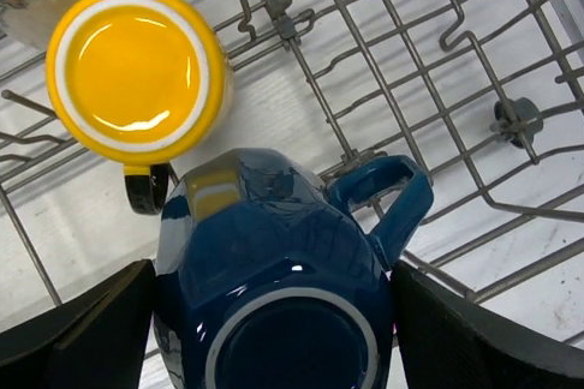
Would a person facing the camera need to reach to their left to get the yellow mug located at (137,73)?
no
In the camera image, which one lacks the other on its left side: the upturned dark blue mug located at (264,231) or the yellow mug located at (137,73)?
the yellow mug
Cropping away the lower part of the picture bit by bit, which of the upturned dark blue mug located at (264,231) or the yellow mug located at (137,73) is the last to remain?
the yellow mug
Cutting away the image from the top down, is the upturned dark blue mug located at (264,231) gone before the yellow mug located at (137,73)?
no
